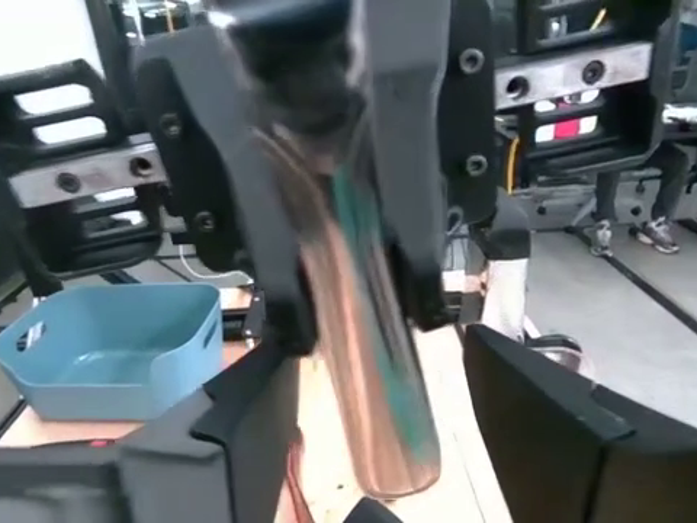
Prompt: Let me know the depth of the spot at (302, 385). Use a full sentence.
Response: The spot at (302, 385) has a depth from the camera of 68.0 centimetres.

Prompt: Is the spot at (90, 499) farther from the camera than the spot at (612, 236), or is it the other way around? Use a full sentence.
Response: Between the spot at (90, 499) and the spot at (612, 236), the object deeper in the scene is the spot at (612, 236).

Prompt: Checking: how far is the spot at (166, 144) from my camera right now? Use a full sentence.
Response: From the lens, the spot at (166, 144) is about 11.2 centimetres away.

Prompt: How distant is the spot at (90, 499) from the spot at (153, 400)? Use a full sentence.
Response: The Euclidean distance from the spot at (153, 400) to the spot at (90, 499) measures 62.4 centimetres.

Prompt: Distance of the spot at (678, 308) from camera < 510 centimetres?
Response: yes

